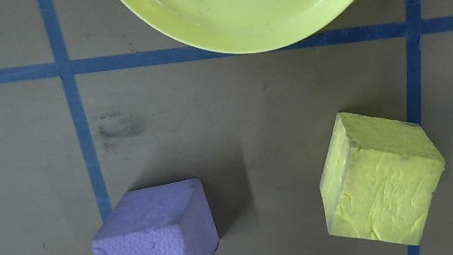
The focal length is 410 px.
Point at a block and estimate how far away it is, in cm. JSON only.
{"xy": [384, 166], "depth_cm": 24.1}
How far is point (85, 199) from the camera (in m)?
0.317
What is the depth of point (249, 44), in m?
0.263
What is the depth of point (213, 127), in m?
0.297
